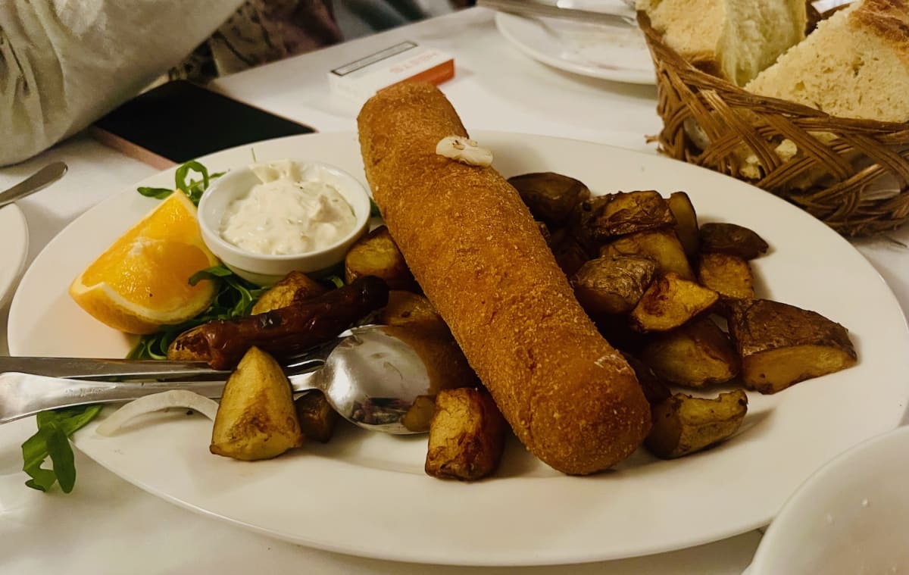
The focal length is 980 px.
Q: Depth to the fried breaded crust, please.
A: ~37.1 cm.
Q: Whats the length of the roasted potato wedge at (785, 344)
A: ~5.0 cm.
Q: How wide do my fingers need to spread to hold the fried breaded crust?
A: ~4.7 cm.
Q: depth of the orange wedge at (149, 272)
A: ~41.8 cm.
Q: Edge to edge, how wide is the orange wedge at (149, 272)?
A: ~4.6 cm.
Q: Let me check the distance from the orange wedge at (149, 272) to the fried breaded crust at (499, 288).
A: ~15.4 cm.
